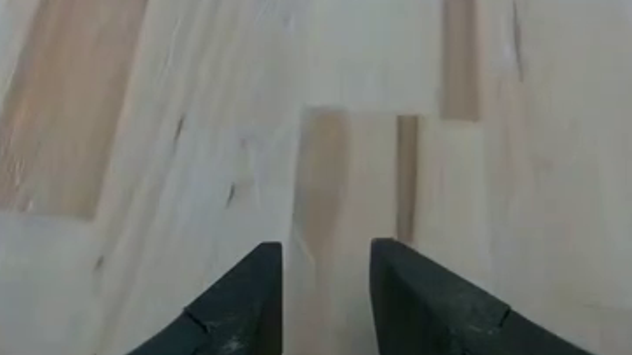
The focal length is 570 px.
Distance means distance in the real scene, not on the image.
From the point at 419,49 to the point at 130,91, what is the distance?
74 mm

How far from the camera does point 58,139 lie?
0.132 m

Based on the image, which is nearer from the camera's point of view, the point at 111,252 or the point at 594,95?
the point at 111,252

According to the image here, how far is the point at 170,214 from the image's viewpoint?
12.6 cm

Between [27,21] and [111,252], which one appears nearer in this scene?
[111,252]

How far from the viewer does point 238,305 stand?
0.076 metres

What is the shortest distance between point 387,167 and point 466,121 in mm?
23

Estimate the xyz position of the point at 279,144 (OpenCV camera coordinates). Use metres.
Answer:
(-0.009, -0.008, 0.134)

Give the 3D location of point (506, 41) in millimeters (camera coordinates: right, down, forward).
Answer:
(48, -35, 149)

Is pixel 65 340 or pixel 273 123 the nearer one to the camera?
pixel 65 340

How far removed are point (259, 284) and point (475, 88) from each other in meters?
0.085

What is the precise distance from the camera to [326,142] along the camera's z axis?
0.443ft

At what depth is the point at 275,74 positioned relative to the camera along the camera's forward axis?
142 mm

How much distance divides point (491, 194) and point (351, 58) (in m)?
0.047

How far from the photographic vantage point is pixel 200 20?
0.147 metres

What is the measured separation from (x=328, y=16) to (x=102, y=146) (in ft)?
0.219

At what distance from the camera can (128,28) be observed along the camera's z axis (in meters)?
0.145

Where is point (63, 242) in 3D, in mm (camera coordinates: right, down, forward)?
(-56, 14, 122)

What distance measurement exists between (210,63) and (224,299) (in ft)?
0.263

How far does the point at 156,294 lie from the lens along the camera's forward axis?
11.9 centimetres

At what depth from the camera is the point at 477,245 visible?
0.127m
